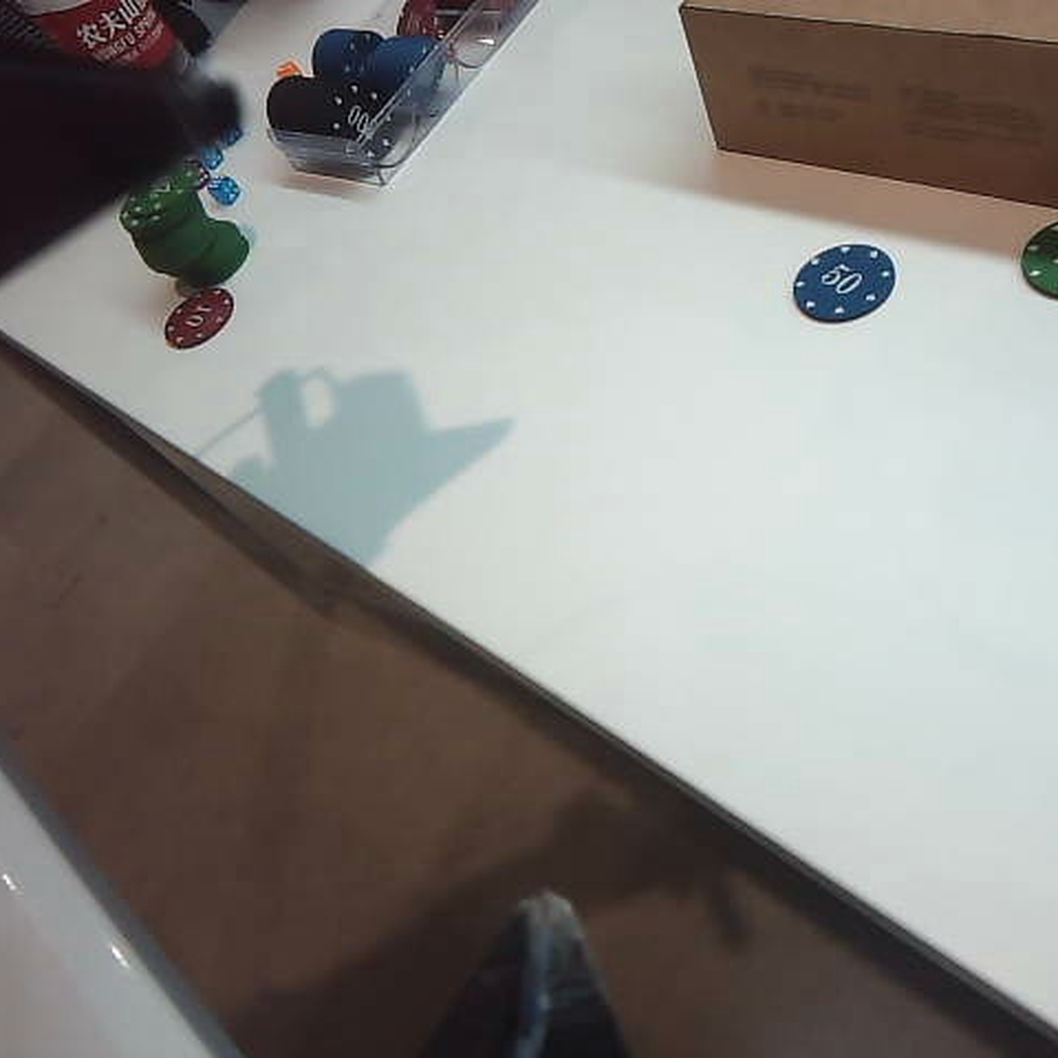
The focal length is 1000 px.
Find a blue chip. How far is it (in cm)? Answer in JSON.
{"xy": [847, 281], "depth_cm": 38.4}
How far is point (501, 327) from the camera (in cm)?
43.6
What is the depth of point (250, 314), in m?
0.501
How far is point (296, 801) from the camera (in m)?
1.085
